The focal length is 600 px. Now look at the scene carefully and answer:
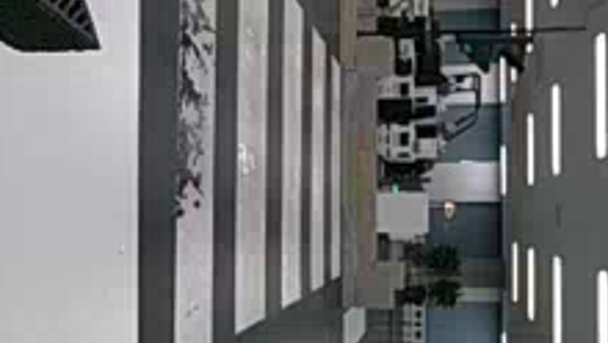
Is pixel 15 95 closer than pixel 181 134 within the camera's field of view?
Yes

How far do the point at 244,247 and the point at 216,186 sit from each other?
1.750 feet

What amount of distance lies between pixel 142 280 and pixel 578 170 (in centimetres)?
613.4

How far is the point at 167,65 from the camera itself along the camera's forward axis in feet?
7.869

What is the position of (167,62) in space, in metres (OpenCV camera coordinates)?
(-0.540, -0.430, 2.399)

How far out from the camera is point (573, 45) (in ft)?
24.073

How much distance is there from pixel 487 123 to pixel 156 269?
1210.0 cm

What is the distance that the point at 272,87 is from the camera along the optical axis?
385.0cm

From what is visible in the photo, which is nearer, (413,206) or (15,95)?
(15,95)

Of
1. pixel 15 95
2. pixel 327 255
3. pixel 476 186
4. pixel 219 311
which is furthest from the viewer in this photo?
pixel 476 186

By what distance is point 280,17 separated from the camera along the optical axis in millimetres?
4072

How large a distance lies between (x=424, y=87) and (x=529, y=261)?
12.142 ft

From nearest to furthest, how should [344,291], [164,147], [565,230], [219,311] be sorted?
[164,147] < [219,311] < [344,291] < [565,230]

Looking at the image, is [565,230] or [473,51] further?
[565,230]

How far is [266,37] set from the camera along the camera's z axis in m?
3.770

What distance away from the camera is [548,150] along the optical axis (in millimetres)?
8882

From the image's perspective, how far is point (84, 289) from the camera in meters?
0.523

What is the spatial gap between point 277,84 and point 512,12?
9.830m

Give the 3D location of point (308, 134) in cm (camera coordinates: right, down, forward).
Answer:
(3.4, -29.6, 486.9)

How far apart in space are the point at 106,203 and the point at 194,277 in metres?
2.129

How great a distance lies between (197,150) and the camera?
269.7 centimetres

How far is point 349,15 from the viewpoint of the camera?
21.606 feet

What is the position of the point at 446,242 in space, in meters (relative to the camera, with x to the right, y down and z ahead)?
(3.223, 1.608, 13.517)
